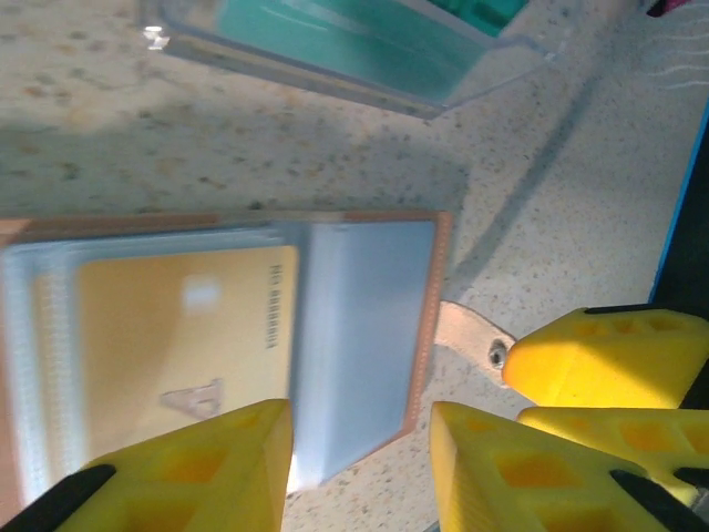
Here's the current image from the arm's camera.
| the tan-yellow credit card @ (165, 333) offset above or below gripper aim (wrist camera) | 1.2 cm up |
| the tan-yellow credit card @ (165, 333) depth along approach from the jaw tips | 1.5 cm |
| the tan-yellow credit card @ (165, 333) left or right of hand | left |
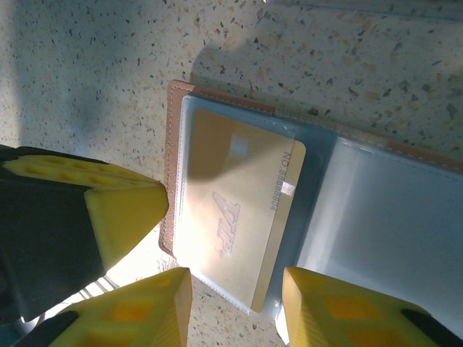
| the top credit card @ (231, 210) offset above or below gripper aim (wrist camera) | 0.3 cm up |
| the top credit card @ (231, 210) depth along approach from the jaw tips | 3.9 cm |
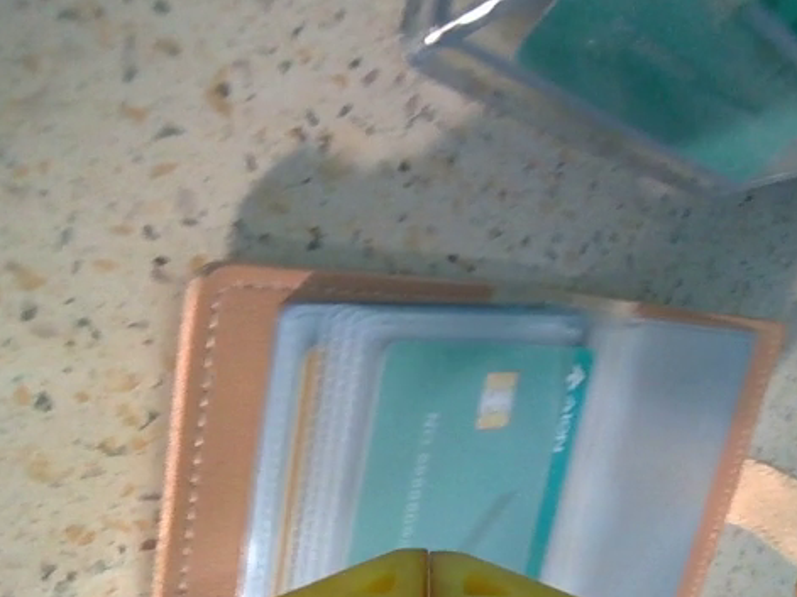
| the card holder @ (198, 449) offset above or below gripper aim (wrist camera) | 1.5 cm up |
| the teal credit card @ (456, 455) depth along approach from the jaw tips | 2.7 cm |
